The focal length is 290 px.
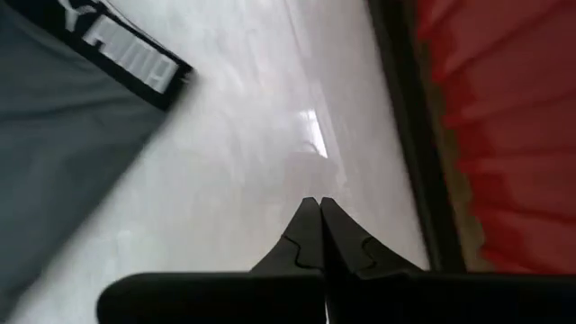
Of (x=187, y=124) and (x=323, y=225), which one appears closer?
(x=323, y=225)

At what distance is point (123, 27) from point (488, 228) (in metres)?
0.319

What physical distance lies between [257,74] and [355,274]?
207mm

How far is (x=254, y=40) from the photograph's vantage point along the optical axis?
0.241m

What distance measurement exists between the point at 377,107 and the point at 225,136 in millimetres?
125

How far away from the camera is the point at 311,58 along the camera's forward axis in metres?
0.239

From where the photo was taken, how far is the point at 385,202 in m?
0.232

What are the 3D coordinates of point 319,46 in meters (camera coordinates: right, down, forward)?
(0.026, -0.096, 0.239)

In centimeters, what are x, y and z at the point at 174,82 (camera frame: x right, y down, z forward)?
(-9.4, -6.6, 23.8)

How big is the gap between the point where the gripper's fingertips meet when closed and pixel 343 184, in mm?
129

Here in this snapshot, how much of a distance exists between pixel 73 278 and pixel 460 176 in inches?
12.37

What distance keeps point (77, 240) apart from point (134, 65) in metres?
0.151

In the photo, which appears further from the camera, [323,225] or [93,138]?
[93,138]

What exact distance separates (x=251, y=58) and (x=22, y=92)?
18.8 cm

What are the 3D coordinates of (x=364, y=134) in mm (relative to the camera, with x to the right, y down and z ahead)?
(61, -23, 235)

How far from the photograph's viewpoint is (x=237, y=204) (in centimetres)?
23.5

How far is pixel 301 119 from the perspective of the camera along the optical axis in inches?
9.32

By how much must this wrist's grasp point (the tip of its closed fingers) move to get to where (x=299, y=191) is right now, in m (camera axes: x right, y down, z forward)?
(-0.002, 0.004, 0.125)

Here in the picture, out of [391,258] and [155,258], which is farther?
[155,258]

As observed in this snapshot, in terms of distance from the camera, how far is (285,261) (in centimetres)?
6.2

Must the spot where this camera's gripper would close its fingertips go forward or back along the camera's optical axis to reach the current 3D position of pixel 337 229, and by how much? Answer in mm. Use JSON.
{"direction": "back", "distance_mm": 30}

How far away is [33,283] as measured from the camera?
0.235 m

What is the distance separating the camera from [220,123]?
0.238 m

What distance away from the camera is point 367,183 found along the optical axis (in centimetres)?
23.3

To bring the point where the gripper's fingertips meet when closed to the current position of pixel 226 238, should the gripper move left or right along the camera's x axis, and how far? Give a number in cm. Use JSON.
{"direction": "left", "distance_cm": 6.1}
